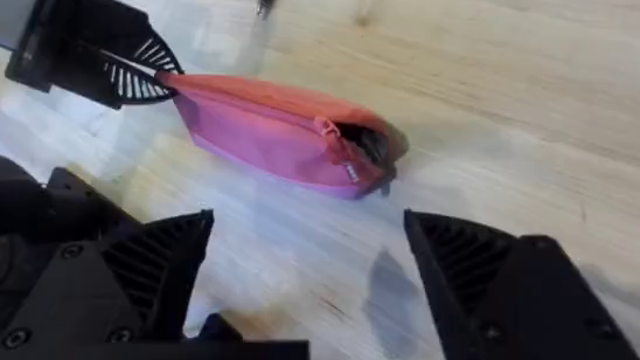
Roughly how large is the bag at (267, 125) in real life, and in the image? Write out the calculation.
Physical size ≈ 20.4 cm
Edge pixels: (175, 96), (391, 164)
Size in the image = √((391 − 175)² + (164 − 96)²) = 226 px
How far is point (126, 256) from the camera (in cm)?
14.4
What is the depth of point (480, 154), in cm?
34.2
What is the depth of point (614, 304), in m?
0.288
